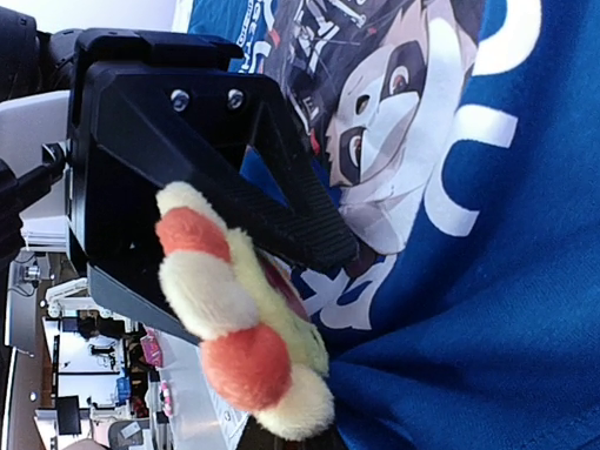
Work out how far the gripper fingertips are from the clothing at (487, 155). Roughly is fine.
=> Measured at the fingertips, my distance to the clothing at (487, 155) is 0.07 metres.
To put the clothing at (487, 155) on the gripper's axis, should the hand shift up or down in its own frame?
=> In the gripper's frame, the vertical direction toward the clothing at (487, 155) is up.
